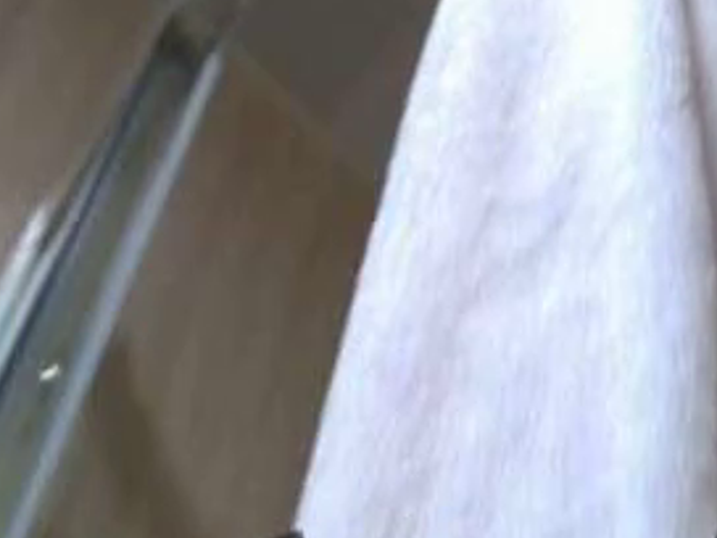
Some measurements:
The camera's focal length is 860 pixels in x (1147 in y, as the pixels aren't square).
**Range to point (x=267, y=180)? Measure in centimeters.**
approx. 121.9cm

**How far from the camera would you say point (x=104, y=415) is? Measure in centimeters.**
approx. 100.6cm

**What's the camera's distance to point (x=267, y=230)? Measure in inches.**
approx. 47.1in

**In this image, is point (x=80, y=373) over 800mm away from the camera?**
nope

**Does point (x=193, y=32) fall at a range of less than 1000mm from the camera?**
yep

